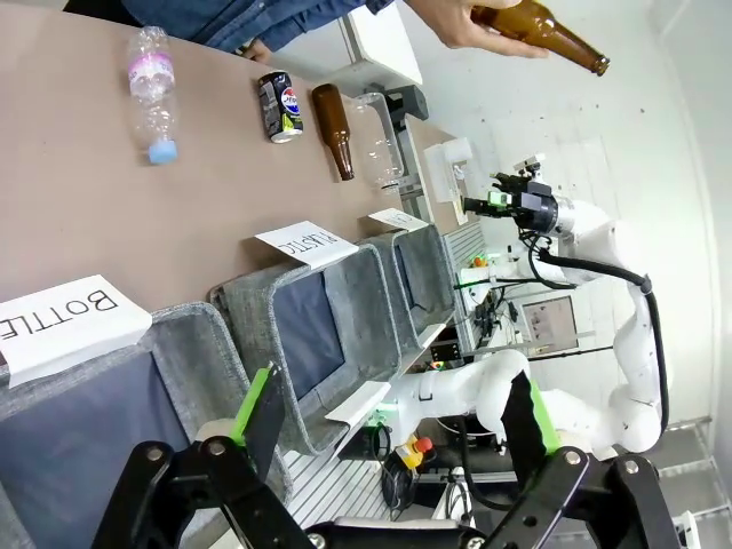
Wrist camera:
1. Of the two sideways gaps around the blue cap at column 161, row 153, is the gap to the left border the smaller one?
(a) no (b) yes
(b) yes
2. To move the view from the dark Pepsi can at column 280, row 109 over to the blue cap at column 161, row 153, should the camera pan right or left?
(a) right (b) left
(b) left
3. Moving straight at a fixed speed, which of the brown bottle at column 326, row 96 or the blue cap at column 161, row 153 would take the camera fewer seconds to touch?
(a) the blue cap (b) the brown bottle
(a) the blue cap
